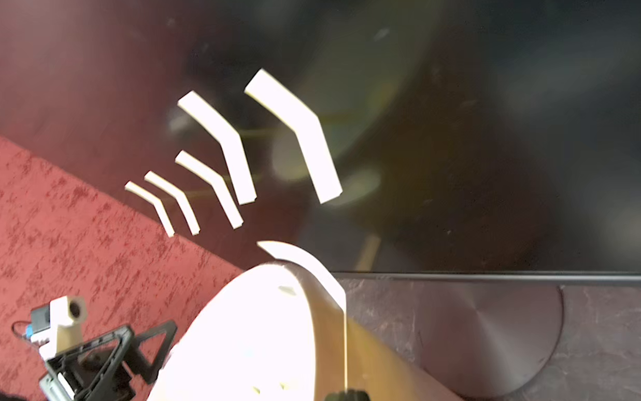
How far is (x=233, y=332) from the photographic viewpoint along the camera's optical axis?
382mm

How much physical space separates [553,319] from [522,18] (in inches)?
14.62

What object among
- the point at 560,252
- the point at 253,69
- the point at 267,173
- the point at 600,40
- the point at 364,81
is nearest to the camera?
the point at 600,40

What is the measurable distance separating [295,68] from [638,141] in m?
0.146

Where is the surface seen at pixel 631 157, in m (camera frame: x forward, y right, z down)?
(0.136, 0.128, -0.016)

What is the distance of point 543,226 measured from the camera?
0.639 feet

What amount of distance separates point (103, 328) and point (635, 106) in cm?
88.0

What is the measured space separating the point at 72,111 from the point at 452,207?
31.1 centimetres

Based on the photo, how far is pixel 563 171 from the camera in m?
0.156

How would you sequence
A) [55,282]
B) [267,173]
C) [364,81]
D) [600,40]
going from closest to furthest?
[600,40] → [364,81] → [267,173] → [55,282]

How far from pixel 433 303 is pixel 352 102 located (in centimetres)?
40.9

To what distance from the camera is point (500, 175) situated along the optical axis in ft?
0.570

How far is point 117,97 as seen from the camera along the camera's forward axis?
25.7cm

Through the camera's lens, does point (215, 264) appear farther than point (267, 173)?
Yes

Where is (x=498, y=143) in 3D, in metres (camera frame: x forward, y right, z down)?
(0.157, 0.083, -0.024)

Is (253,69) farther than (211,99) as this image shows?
No

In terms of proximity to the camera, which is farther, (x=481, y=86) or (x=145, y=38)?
(x=145, y=38)

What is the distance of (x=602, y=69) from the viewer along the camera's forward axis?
0.114 m

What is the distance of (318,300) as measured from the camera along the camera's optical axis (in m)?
0.243

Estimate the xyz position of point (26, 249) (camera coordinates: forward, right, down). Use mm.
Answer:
(694, -553, 88)

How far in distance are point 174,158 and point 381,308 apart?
0.421 meters

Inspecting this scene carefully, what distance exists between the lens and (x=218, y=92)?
20.7 cm

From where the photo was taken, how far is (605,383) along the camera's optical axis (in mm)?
314
